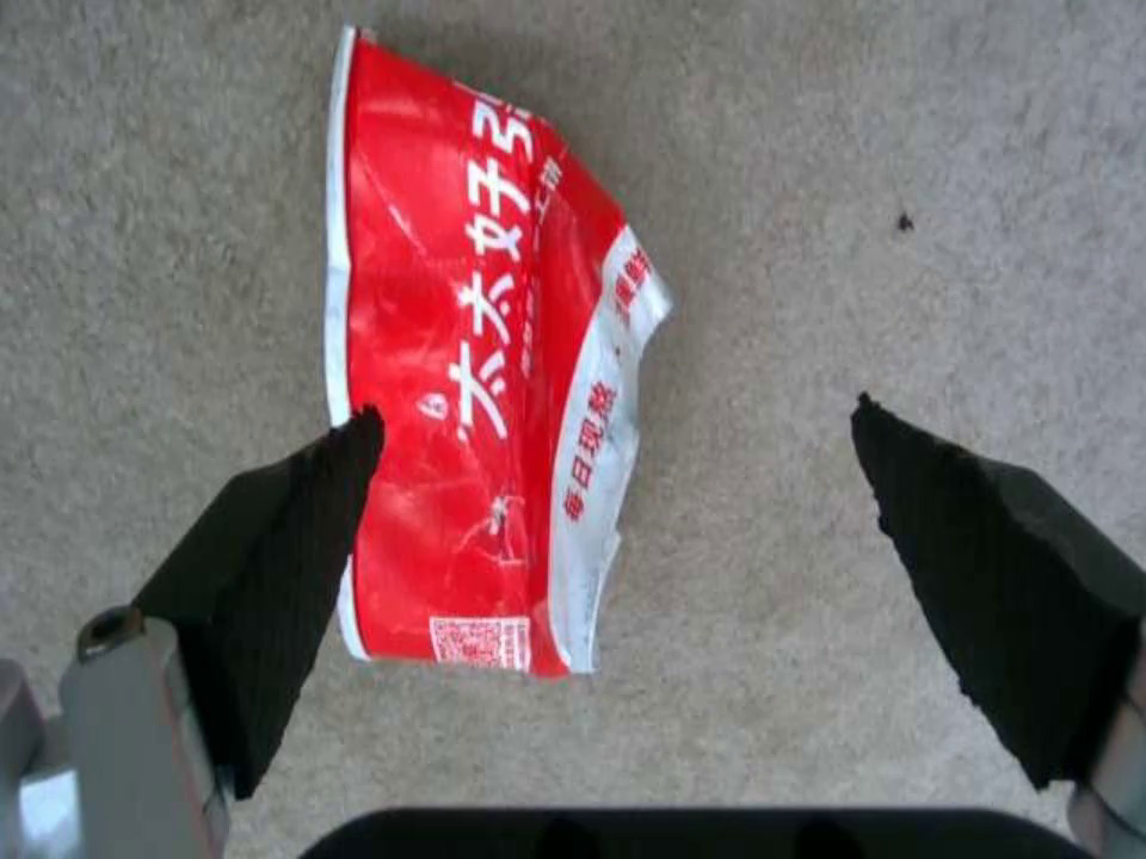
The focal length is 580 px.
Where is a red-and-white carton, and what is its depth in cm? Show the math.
Location: (478, 359)
Opposite edges: (324, 350), (643, 354)
Apparent span = sqrt((643 - 324)^2 + (354 - 350)^2) = 319 px
Physical span: about 9.7 cm
Distance = focal length * physical span / apparent span = 580 * 9.7 / 319 = 17.6 cm
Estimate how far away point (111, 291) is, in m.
0.178
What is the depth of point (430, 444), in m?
0.196
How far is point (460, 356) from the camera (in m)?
0.187
